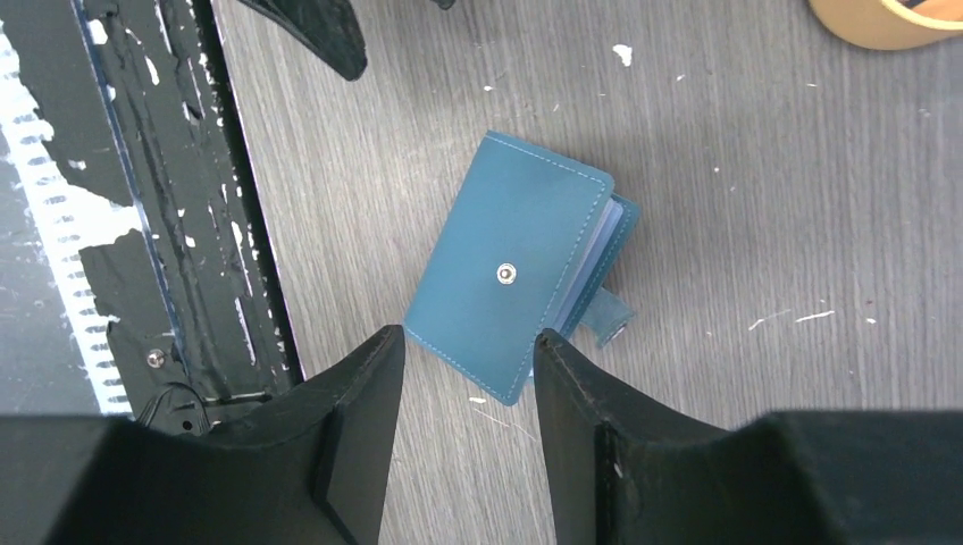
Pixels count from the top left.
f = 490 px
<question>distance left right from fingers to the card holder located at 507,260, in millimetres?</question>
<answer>right: 16 millimetres</answer>
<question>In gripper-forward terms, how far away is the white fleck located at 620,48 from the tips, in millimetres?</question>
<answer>138 millimetres</answer>
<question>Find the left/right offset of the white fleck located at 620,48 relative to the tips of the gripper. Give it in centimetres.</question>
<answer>right: 6.9 centimetres</answer>
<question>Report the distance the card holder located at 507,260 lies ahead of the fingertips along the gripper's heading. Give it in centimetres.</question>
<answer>5.4 centimetres</answer>
